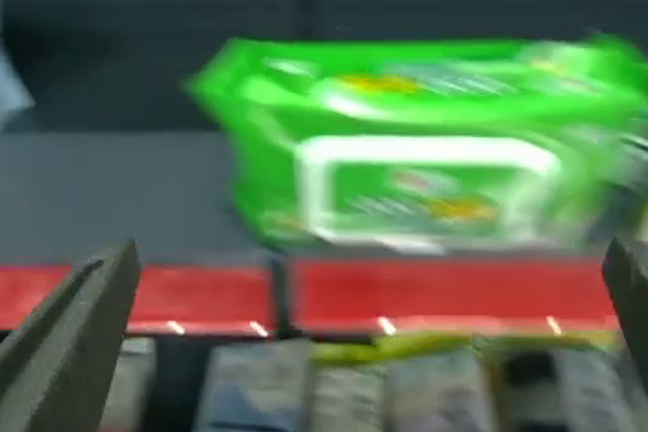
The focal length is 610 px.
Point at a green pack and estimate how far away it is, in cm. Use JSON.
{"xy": [437, 145], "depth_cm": 28.1}
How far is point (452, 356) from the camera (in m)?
0.72
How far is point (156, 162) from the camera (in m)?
0.44
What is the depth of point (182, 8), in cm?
55.6
